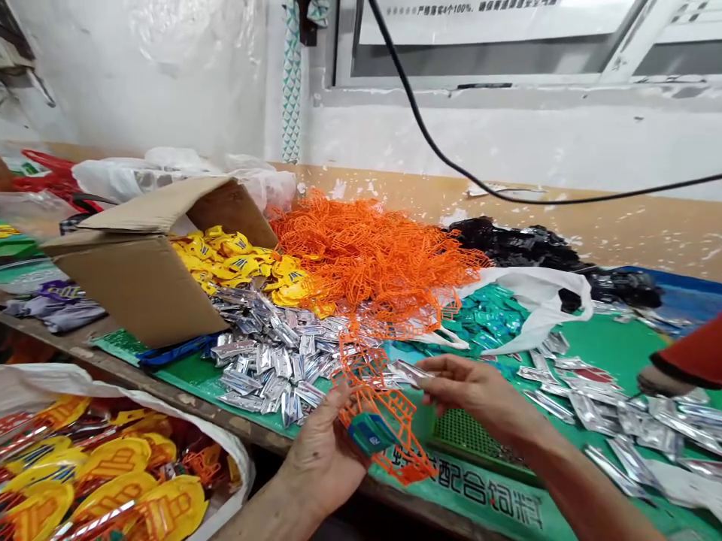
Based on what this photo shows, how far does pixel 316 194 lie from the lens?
765mm

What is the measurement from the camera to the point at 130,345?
1.222ft

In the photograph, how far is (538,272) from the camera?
1.814ft

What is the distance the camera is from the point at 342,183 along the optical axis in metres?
0.927

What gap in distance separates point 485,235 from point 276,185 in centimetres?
65.2

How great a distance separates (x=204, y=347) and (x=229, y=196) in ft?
1.365

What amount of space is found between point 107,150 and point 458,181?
1.693 meters

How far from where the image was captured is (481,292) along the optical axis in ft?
1.853

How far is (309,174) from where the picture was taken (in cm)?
94.1

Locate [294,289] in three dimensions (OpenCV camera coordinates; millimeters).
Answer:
(-147, 57, 515)

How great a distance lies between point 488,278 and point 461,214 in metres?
0.431

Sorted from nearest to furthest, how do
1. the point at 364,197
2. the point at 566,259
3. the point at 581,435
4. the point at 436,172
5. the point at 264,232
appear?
1. the point at 581,435
2. the point at 264,232
3. the point at 566,259
4. the point at 436,172
5. the point at 364,197

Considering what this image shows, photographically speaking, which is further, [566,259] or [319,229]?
[566,259]

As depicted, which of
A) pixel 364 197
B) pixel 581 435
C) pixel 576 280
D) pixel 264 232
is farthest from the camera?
pixel 364 197

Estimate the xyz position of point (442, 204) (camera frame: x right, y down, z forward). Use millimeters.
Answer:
(286, -310, 874)

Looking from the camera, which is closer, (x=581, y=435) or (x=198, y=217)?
(x=581, y=435)

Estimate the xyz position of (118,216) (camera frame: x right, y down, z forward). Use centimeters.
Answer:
(-31.2, -9.1, 28.6)

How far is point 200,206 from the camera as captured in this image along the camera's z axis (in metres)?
0.525

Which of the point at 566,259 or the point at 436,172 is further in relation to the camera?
the point at 436,172

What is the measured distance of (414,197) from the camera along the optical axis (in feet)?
2.922

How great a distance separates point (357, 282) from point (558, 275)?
1.378 ft

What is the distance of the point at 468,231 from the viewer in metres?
0.767

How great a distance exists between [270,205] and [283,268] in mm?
287
